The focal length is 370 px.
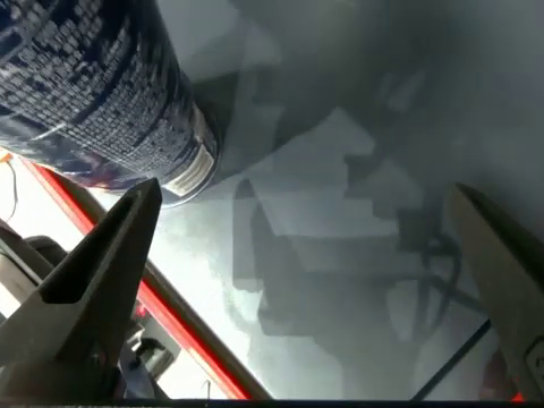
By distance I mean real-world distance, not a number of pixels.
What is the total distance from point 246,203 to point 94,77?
0.483ft

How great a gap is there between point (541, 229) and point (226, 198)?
19.9 centimetres

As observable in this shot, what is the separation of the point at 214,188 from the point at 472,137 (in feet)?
0.559

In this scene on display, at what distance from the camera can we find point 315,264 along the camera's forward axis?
0.227 metres

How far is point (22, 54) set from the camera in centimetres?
7.2

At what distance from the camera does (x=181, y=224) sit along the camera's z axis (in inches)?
8.99

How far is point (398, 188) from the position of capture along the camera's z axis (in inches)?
9.24

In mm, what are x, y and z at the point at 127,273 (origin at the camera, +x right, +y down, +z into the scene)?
(-36, 18, 95)

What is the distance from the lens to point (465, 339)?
22.3 centimetres

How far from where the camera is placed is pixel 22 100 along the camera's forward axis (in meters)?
0.081

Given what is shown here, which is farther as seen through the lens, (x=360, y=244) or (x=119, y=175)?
(x=360, y=244)

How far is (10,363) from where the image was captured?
2.48 inches

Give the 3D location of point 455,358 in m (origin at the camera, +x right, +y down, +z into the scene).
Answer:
(0.111, 0.094, 0.221)

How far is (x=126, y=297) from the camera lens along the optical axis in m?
0.094

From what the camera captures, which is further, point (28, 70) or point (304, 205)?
point (304, 205)

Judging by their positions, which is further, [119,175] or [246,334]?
[246,334]

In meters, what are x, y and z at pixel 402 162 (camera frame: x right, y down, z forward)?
(0.084, -0.027, 0.237)

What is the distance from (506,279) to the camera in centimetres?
8.7

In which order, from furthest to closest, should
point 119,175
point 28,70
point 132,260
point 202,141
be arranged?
point 202,141 > point 119,175 > point 132,260 > point 28,70

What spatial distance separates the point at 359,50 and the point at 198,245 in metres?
0.166

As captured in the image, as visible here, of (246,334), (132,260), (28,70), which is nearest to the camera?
(28,70)

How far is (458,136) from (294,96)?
111mm

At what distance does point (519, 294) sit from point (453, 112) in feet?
0.625
